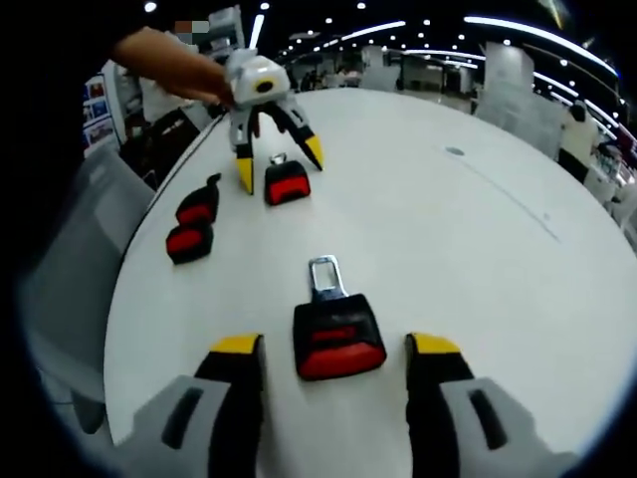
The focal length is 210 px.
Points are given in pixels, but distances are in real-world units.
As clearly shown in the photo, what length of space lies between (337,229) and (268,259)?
0.231 feet

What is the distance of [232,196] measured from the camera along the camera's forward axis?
0.268 m

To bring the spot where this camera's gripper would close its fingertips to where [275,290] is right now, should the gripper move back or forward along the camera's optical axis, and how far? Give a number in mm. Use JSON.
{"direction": "forward", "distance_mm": 33}

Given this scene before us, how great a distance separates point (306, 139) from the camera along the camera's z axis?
26.0 centimetres

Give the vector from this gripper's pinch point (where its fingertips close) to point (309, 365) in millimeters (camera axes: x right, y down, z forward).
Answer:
(-13, 1, -31)

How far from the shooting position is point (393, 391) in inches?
3.85

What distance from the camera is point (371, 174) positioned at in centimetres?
26.8

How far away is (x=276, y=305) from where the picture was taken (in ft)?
0.489

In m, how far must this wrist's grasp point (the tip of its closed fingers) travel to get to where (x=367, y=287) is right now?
0.048

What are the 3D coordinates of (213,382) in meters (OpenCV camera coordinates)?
(-0.042, 0.052, 0.057)

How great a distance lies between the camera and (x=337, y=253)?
178mm

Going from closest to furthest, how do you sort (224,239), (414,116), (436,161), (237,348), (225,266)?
(237,348) < (225,266) < (224,239) < (436,161) < (414,116)

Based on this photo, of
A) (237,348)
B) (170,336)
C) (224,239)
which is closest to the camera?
(237,348)

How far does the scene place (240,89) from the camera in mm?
191

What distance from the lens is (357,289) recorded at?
0.499 ft

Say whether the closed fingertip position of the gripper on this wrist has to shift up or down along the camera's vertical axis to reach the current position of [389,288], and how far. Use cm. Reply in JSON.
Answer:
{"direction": "up", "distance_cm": 2.8}

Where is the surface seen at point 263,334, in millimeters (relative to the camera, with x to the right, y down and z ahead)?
(-45, 64, 133)

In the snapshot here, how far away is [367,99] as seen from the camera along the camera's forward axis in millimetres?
828

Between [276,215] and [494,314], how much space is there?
0.756ft

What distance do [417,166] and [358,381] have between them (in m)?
0.288

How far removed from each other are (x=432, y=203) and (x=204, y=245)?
0.248 metres

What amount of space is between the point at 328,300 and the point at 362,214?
0.374 ft

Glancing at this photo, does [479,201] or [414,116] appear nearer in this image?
[479,201]

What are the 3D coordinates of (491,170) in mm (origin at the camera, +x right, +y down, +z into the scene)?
(296, -131, 274)

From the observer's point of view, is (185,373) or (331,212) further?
(331,212)

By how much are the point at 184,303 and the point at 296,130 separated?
0.251 metres

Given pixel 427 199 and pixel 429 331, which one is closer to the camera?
pixel 429 331
